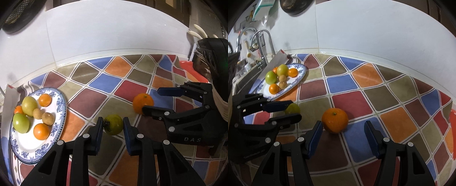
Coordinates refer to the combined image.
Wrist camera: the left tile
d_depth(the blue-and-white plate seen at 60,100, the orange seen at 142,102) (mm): 30
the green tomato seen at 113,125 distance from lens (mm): 108
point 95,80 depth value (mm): 246
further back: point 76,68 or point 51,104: point 76,68
